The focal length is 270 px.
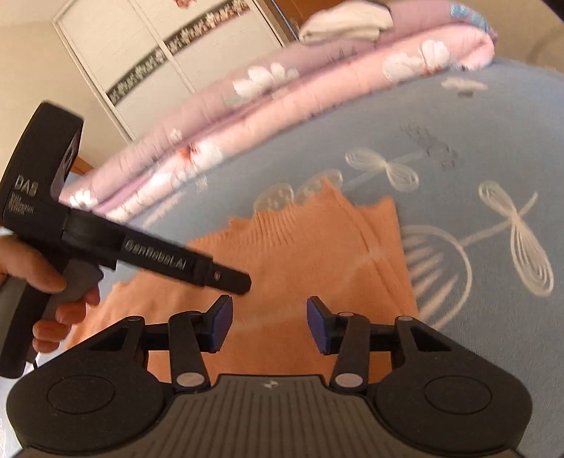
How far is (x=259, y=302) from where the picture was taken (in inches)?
7.63

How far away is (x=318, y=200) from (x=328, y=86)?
16.81 inches

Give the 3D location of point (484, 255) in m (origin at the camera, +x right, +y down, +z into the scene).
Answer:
(0.141, 0.017, 0.146)

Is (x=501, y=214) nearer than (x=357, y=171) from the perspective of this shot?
Yes

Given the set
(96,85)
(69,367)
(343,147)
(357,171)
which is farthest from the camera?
(96,85)

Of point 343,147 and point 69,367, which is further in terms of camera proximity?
point 343,147

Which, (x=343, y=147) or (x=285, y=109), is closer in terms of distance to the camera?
(x=343, y=147)

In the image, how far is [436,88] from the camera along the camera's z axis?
412 mm

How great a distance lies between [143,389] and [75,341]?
1.291 ft

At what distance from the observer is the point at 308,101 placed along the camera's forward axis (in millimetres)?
579

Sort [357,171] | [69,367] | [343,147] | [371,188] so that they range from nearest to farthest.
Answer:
[69,367]
[371,188]
[357,171]
[343,147]

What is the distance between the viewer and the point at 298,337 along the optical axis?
15.8cm

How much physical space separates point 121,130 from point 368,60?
238.1 centimetres

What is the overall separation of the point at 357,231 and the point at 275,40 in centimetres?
214.0

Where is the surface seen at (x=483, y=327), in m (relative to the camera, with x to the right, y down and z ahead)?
(0.117, 0.055, 0.115)

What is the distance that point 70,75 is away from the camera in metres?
1.57

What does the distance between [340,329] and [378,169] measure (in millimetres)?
240

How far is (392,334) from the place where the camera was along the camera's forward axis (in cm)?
8.2

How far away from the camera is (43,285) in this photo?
0.11 metres

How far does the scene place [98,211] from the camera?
0.79 meters

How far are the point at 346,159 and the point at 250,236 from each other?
169 millimetres

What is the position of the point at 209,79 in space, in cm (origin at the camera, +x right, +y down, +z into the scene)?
(-58.0, -123.3, 189.2)

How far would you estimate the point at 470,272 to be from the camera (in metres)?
0.14
